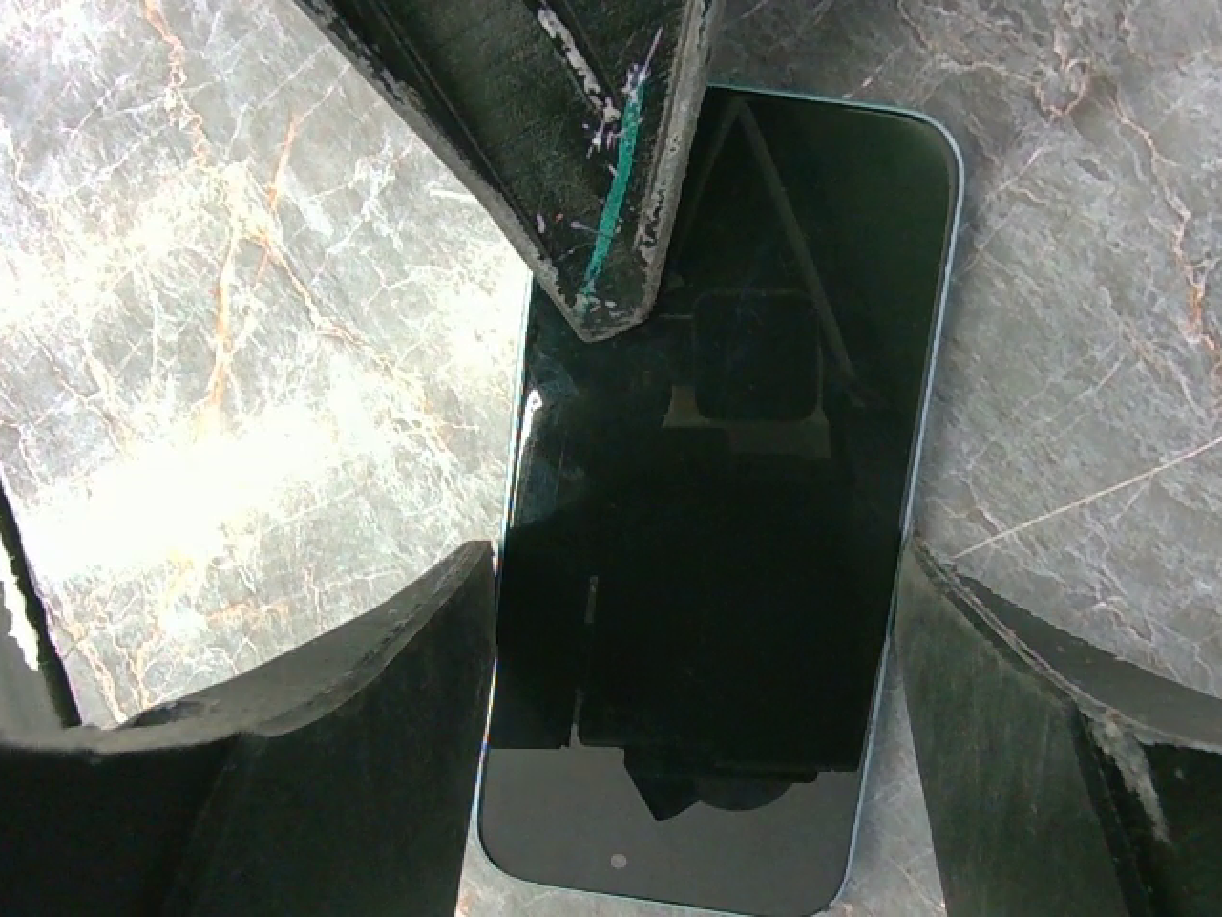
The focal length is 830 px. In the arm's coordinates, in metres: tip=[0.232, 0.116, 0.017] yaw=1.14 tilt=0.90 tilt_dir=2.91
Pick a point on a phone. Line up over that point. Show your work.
Phone: pixel (720, 428)
Spot straight below the gripper: (708, 549)
Gap right in the picture ≈ 0.003 m
Gap up in the picture ≈ 0.023 m
Picture right, in the arm's axes = (cos(yaw), sin(yaw)) = (cos(1.14), sin(1.14)) = (0.418, 0.909)
Picture up, in the arm's axes = (-sin(yaw), cos(yaw)) = (-0.909, 0.418)
Move = gap right * picture right + gap up * picture up = 0.003 * (0.418, 0.909) + 0.023 * (-0.909, 0.418) = (-0.020, 0.012) m
New position = tip + move = (0.232, 0.116) + (-0.020, 0.012) = (0.212, 0.128) m
Length of the move = sqrt((-0.020)^2 + 0.012^2) = 0.023 m
Lined up before moving (within 0.02 m)? 0.023 >= 0.02, so no
